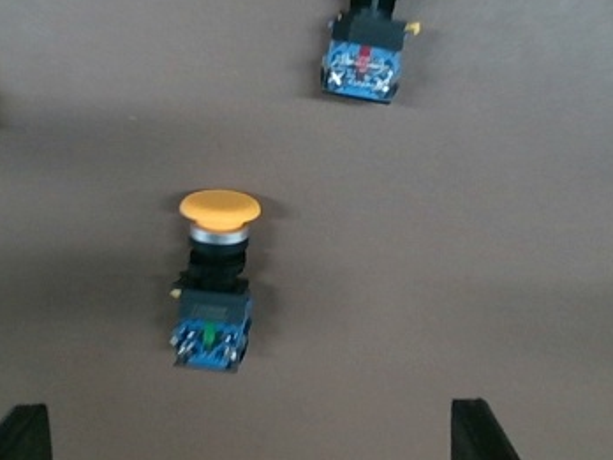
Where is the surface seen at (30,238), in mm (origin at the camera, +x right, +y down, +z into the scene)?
(-147, 4, 362)

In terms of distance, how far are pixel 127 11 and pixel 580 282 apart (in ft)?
0.877

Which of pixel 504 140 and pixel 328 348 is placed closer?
pixel 504 140

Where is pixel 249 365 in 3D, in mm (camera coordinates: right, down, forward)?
(-31, 72, 373)

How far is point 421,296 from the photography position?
0.359 m

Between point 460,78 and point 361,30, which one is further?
point 460,78

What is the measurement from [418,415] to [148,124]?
0.209 metres

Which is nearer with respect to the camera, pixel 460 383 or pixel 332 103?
pixel 332 103

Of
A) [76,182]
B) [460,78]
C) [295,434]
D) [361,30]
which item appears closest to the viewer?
[361,30]

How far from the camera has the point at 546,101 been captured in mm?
332

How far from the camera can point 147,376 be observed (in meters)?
0.377

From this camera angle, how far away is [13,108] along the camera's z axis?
0.345m

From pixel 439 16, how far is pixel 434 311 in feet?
0.492

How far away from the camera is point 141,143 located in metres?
0.347

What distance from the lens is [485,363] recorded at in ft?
1.202

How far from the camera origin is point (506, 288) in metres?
0.356

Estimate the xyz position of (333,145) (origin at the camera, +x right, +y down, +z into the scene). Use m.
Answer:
(0.014, -0.043, 0.343)

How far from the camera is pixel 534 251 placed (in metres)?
0.351

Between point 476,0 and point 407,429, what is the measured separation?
22.6 cm

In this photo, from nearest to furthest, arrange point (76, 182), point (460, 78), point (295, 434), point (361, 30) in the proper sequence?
1. point (361, 30)
2. point (460, 78)
3. point (76, 182)
4. point (295, 434)

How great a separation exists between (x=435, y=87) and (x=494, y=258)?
0.303 ft

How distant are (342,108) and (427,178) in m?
0.056

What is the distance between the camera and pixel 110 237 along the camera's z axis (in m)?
0.360
